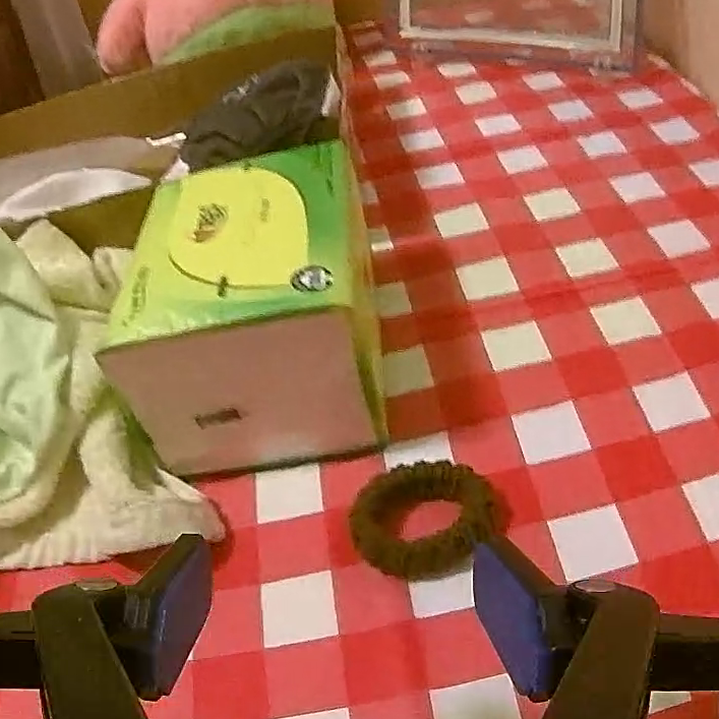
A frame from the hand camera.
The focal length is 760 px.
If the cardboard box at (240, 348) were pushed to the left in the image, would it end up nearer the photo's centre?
No.
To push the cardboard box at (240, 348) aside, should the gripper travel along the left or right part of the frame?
Left.
